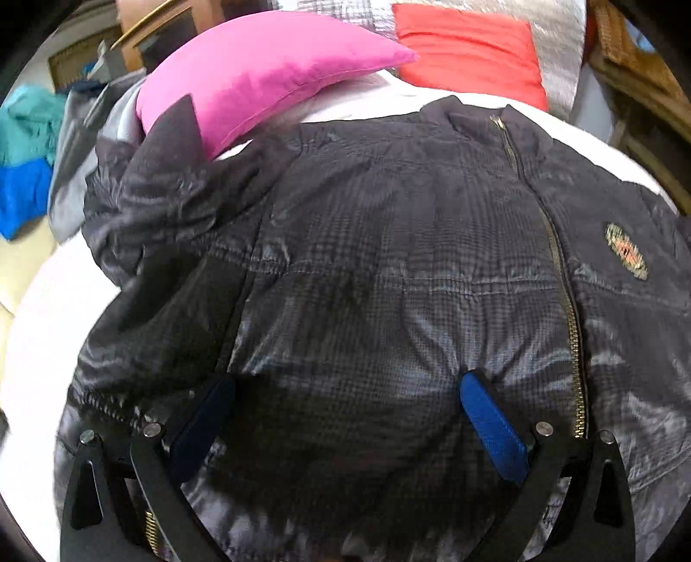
Looking at point column 166, row 104 and point column 420, row 413, the camera sits closer to point column 420, row 413.
The estimated distance from point column 198, row 404 to point column 399, row 96 is 0.458 m.
The distance between the camera and point column 328, row 356 comes out to 0.111 m.
